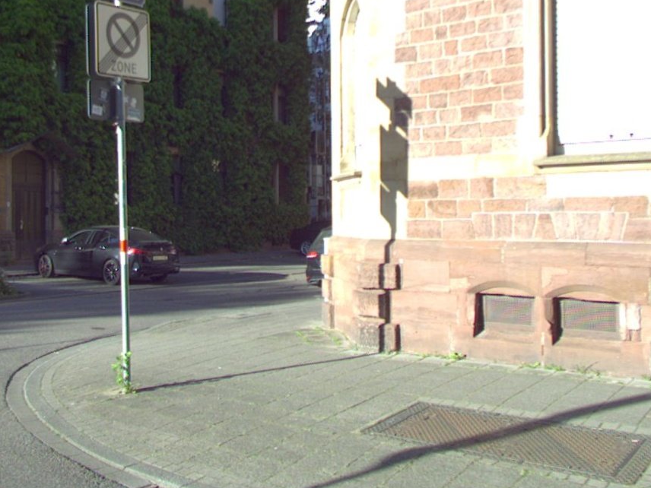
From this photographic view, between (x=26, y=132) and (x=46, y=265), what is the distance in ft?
14.9

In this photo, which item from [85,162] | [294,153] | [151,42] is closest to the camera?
[151,42]

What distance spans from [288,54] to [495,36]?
2619cm

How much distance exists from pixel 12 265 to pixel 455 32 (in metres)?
18.2

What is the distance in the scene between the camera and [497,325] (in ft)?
24.7

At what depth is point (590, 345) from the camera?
7.11m

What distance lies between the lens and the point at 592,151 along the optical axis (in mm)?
7212

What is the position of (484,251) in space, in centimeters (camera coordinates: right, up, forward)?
(145, -6, 742)

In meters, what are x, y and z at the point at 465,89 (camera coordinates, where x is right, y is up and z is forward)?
(1.32, 1.45, 7.54)

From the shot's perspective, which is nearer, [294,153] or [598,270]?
[598,270]

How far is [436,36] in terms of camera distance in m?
7.67

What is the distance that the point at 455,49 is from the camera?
757cm

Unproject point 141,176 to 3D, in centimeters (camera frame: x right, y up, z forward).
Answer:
(-651, 232, 2626)

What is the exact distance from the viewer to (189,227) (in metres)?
28.3

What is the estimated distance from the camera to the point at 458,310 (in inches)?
296

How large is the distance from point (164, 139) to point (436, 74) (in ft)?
67.6

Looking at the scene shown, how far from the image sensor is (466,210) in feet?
24.9

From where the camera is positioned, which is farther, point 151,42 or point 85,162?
point 85,162

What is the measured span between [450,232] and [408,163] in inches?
31.6

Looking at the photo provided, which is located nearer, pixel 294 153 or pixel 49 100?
pixel 49 100

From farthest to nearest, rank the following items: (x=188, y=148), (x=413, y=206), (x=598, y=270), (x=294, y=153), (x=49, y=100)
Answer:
(x=294, y=153)
(x=188, y=148)
(x=49, y=100)
(x=413, y=206)
(x=598, y=270)

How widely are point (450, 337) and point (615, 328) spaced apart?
1402 millimetres

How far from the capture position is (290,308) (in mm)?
13080
